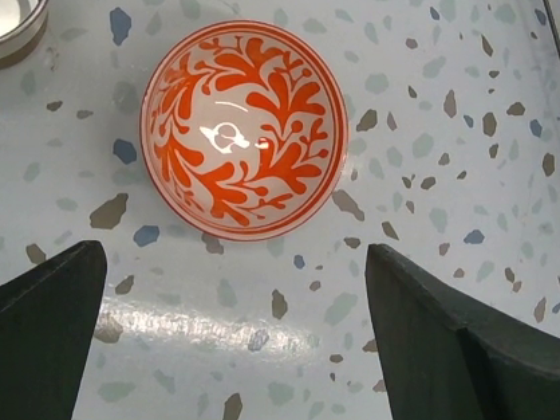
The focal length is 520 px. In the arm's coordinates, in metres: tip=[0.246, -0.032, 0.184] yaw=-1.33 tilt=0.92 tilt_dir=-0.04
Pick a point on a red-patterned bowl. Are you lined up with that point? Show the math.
Red-patterned bowl: at (244, 113)
Spot straight below the gripper: (145, 213)
Error right in the image ≈ 0.056 m
Error up in the image ≈ 0.061 m
Image right, in the arm's axes = (cos(yaw), sin(yaw)) = (cos(-1.33), sin(-1.33)) = (0.238, -0.971)
Image up, in the arm's axes = (-sin(yaw), cos(yaw)) = (0.971, 0.238)
Move = error right × image right + error up × image up = 0.056 × (0.238, -0.971) + 0.061 × (0.971, 0.238) = (0.073, -0.040) m
New position = tip + move = (0.246, -0.032) + (0.073, -0.040) = (0.319, -0.072) m
Distance to move = √(0.073² + (-0.040)²) = 0.083 m
Lined up (within 0.02 m)? 0.083 ≥ 0.02, so no
